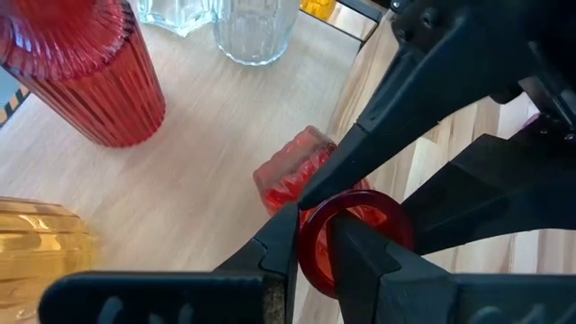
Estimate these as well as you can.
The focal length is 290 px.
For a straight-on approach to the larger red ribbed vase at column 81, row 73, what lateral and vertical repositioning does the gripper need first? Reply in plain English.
3.9 inches left and 2.0 inches up to line up with the larger red ribbed vase at column 81, row 73.
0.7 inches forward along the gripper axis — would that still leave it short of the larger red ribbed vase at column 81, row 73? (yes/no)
Yes.
